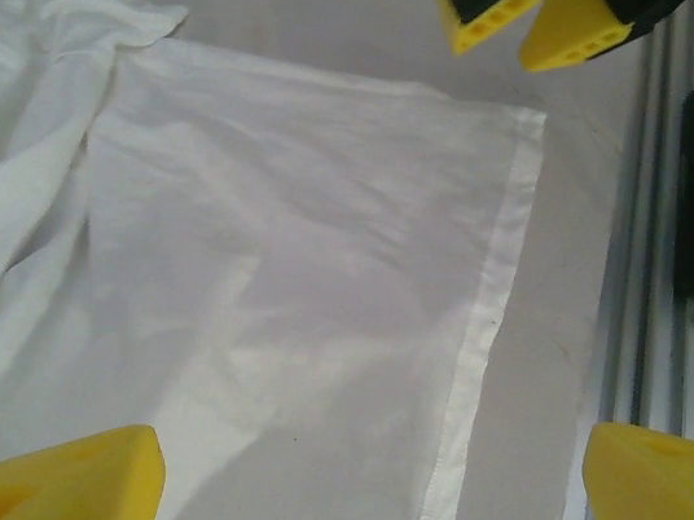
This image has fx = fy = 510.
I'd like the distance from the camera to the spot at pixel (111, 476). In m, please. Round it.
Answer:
0.08 m.
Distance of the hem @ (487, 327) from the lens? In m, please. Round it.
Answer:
0.29 m.
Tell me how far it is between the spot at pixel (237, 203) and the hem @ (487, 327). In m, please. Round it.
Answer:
0.18 m.
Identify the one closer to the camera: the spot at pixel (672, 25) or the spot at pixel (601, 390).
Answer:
The spot at pixel (601, 390).
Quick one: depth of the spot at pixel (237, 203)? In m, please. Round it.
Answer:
0.35 m.
